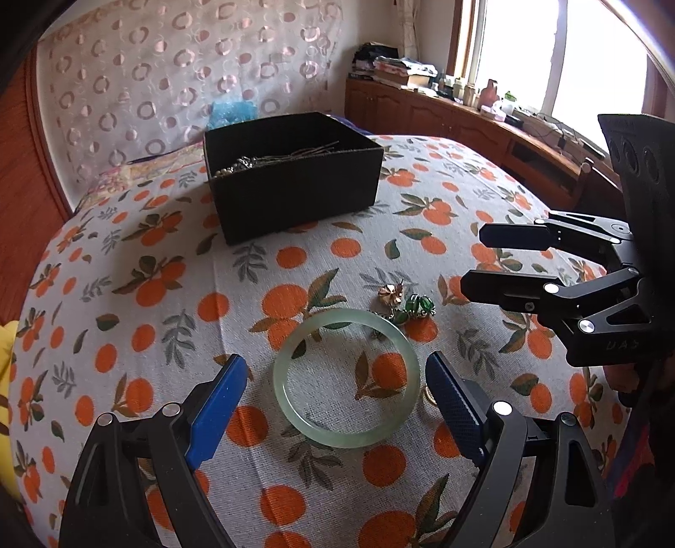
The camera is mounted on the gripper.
**What's the z-distance of the black box at <295, 198> from the camera? I need it in millimeters. Just the number.**
173

**What's the z-distance of the orange-print cloth at <139, 295> from the camera? I need it in millimeters. Just the number.**
144

**What's the z-distance of the green bead charm at <417, 304> from the camera? I need it in millimeters. Just the number.**
147

**What's the z-distance of point <167, 143> from the camera? I need it in millimeters. Just the number.**
1396

**What's the z-distance of point <259, 249> from the camera? I need it in millimeters. Just the number.**
177

**What's the z-distance of point <272, 391> from the camera? I need it in millimeters. Just the number.**
117

**Estimate how far from the lens point <328, 247> is. I need it in millimeters. Just the number.**
182

